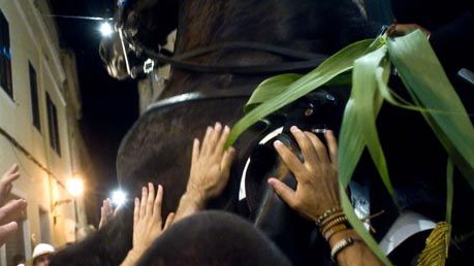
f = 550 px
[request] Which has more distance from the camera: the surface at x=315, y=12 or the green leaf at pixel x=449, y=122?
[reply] the surface at x=315, y=12
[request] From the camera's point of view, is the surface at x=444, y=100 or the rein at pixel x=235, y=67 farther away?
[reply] the rein at pixel x=235, y=67
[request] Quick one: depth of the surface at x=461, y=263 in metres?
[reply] 1.2 m
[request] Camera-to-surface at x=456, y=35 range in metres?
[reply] 1.2 m
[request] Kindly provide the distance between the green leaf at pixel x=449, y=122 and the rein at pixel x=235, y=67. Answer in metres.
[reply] 0.7 m
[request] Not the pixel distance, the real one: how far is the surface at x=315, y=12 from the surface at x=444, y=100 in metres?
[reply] 0.7 m
